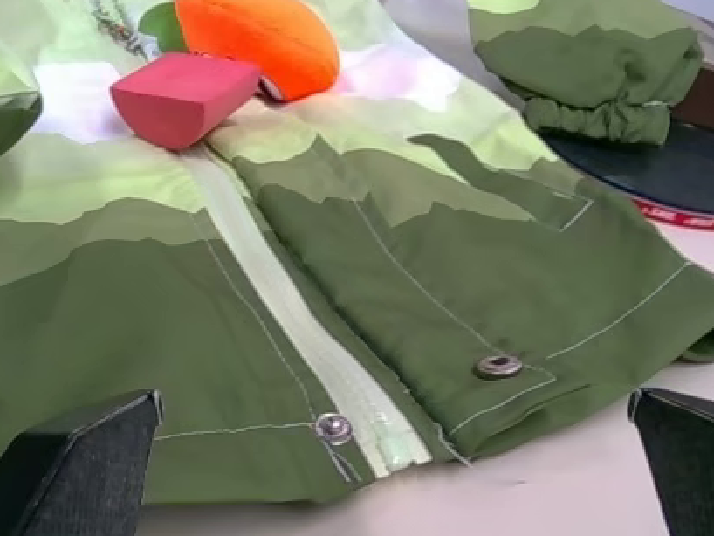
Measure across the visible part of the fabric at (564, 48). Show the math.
Actual span ~ 13.5 cm
Endpoints: (470, 17), (687, 89)
Span in pixels = sqrt((687 - 470)**2 + (89 - 17)**2) = 229 px
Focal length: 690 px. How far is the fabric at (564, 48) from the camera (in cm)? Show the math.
Distance from the camera = focal length * actual span / span in pixels = 690 * 13.5 / 229 = 40.7 cm
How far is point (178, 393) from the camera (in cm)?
17.1
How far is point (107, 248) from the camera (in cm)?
21.3
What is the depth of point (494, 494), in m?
0.185
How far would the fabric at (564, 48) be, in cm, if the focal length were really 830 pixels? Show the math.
Distance from the camera = focal length * actual span / span in pixels = 830 * 13.5 / 229 = 48.9 cm
